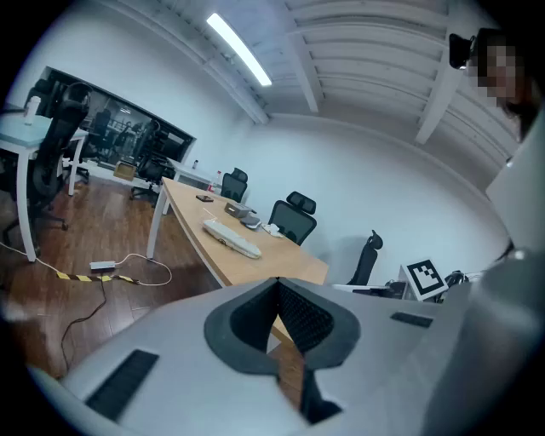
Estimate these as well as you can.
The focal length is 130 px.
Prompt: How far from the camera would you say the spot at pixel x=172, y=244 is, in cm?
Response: 125 cm

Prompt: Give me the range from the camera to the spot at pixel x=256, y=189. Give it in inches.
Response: 92 in

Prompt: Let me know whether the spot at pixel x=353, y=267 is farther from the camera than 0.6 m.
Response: yep

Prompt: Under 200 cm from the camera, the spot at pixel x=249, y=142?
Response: nope

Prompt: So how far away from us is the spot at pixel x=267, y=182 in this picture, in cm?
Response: 225 cm

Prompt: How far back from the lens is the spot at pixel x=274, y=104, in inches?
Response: 95 in

